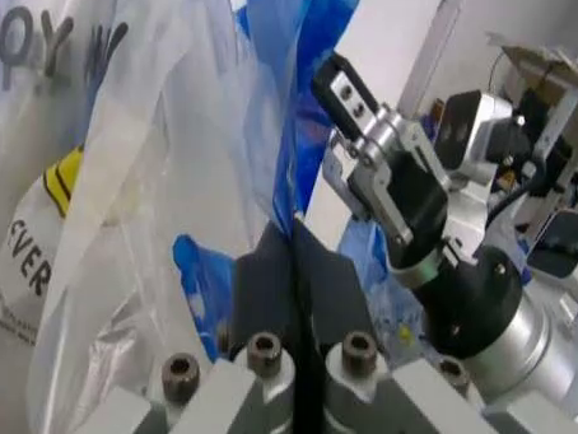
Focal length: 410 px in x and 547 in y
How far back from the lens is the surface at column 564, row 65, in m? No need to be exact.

1.56 m

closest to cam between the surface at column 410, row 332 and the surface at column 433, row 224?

The surface at column 433, row 224

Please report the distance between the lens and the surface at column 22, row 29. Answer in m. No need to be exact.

0.24 m

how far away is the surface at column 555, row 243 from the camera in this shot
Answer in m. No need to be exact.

0.33 m

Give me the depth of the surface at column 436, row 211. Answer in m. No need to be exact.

0.25 m

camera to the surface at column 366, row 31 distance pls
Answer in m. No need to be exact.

0.56 m

